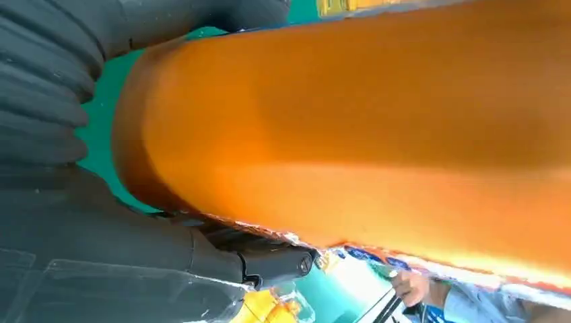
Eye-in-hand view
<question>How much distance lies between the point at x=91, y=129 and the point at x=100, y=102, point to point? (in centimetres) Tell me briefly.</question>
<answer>Best guess: 2.1 cm.</answer>
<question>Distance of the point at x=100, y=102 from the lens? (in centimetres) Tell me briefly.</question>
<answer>Looks like 19.8 cm.</answer>
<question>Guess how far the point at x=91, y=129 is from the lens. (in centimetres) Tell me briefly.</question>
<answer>Around 20.2 cm.</answer>
